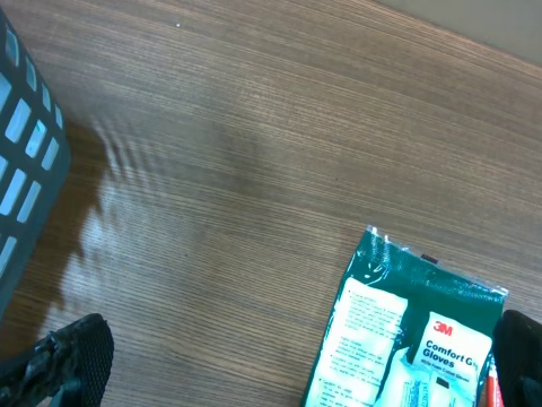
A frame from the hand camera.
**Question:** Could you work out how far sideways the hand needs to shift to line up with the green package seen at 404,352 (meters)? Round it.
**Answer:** Right by 0.08 meters.

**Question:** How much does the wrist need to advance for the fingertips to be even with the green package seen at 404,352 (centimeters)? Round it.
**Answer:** Approximately 13 centimeters.

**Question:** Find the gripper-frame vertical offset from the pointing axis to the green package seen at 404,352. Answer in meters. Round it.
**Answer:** Down by 0.15 meters.

